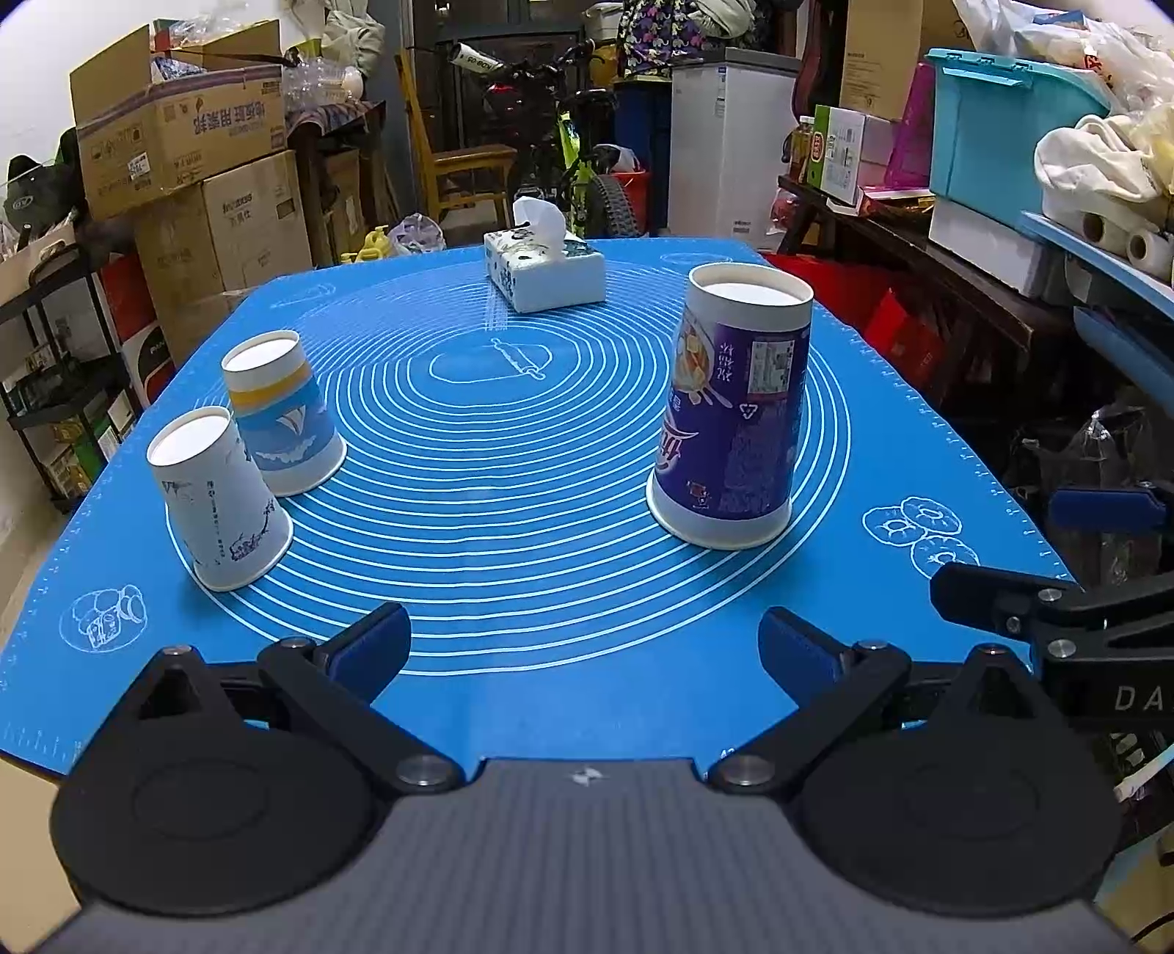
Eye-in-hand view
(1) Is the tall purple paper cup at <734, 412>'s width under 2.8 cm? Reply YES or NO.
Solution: NO.
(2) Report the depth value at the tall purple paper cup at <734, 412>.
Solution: 22.5 cm.
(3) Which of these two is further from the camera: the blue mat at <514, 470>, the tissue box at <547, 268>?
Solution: The tissue box.
